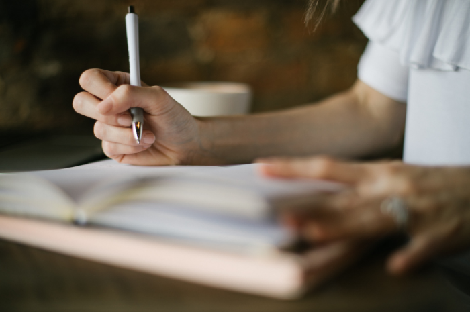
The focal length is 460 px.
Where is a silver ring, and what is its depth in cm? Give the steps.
Pixel: (396, 211)
Edge pixels: (386, 198), (407, 225)
Size in the image = sqrt((407 - 386)^2 + (225 - 198)^2) = 34 px
Actual size ≈ 2.2 cm
Distance from the camera = focal length * actual size / size in the image = 460 * 2.2 / 34 = 29.8 cm
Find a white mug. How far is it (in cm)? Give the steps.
Pixel: (211, 97)
Edge pixels: (162, 87), (250, 100)
Size in the image = sqrt((250 - 162)^2 + (100 - 87)^2) = 89 px
Actual size ≈ 11.4 cm
Distance from the camera = focal length * actual size / size in the image = 460 * 11.4 / 89 = 58.9 cm
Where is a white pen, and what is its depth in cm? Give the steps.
Pixel: (135, 70)
Edge pixels: (131, 5), (139, 143)
Size in the image = sqrt((139 - 131)^2 + (143 - 5)^2) = 138 px
Actual size ≈ 12.5 cm
Distance from the camera = focal length * actual size / size in the image = 460 * 12.5 / 138 = 41.7 cm
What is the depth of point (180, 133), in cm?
46.5
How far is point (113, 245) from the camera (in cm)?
29.0
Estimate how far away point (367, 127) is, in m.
0.583
